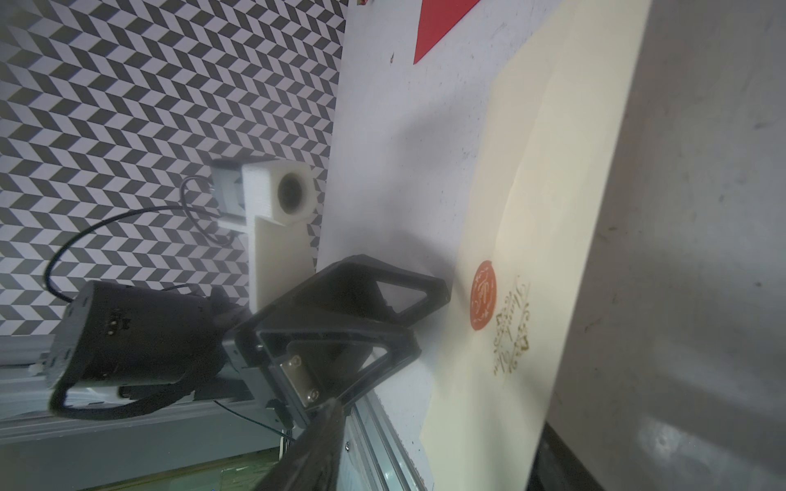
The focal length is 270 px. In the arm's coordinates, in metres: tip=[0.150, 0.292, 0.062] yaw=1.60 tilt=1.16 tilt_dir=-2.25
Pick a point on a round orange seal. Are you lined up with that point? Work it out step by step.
Round orange seal: pixel (484, 283)
Spot straight below the gripper: (517, 391)
Gap right in the image ≈ -0.008 m
Gap up in the image ≈ 0.044 m
Image right, in the arm's axes = (cos(yaw), sin(yaw)) = (cos(1.60), sin(1.60)) = (-0.029, 1.000)
Image up, in the arm's axes = (-sin(yaw), cos(yaw)) = (-1.000, -0.029)
Move = gap right × image right + gap up × image up = -0.008 × (-0.029, 1.000) + 0.044 × (-1.000, -0.029) = (-0.044, -0.009) m
Goal = tip + move = (0.150, 0.292) + (-0.044, -0.009) = (0.106, 0.283) m
Distance to move = √((-0.044)² + (-0.009)²) = 0.045 m
Lined up (within 0.02 m)? 0.045 ≥ 0.02, so no
